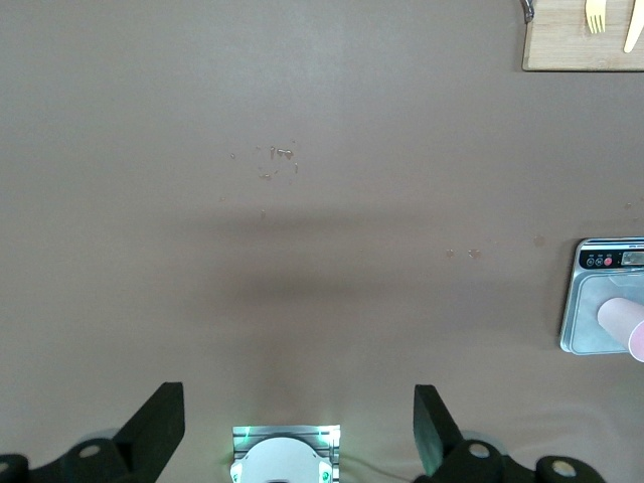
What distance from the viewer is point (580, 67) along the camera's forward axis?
54.1 centimetres

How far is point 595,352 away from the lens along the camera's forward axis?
0.652 metres

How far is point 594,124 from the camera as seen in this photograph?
0.571 metres

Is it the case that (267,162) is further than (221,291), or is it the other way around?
(221,291)

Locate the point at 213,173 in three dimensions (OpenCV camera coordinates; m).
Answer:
(-0.161, -0.105, 0.565)

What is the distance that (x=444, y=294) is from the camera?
0.640m

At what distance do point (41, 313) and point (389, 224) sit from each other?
568 mm

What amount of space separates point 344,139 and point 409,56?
0.461ft

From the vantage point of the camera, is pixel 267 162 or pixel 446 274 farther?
pixel 446 274

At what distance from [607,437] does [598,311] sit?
306 millimetres

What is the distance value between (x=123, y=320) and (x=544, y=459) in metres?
0.654

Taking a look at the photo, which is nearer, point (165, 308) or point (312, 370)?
point (165, 308)

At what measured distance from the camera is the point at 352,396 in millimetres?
690

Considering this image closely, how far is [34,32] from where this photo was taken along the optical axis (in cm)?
50.1

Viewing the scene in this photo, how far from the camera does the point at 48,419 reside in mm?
673

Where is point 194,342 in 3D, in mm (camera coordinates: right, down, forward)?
(-216, 160, 643)

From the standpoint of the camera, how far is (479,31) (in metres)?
0.527

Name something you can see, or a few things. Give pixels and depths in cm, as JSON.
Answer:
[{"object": "scale", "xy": [589, 333], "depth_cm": 63.8}, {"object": "cup", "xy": [626, 324], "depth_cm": 56.1}, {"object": "table", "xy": [292, 342], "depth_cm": 65.2}]
